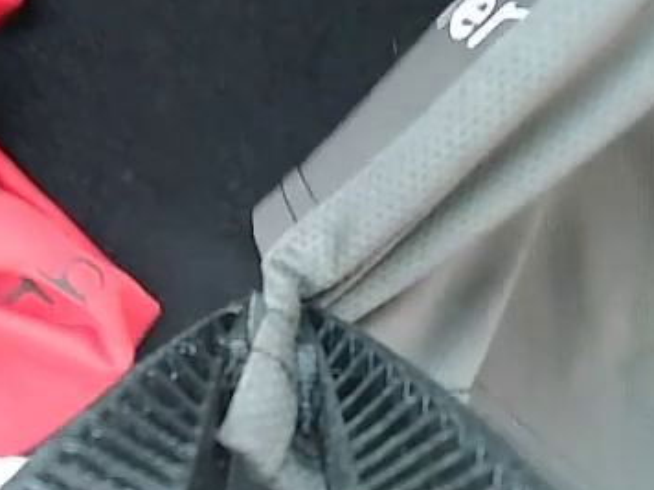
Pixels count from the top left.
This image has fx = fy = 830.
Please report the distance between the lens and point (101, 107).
roughly 0.24 meters

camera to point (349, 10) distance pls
roughly 0.22 meters

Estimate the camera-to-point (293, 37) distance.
roughly 0.22 meters

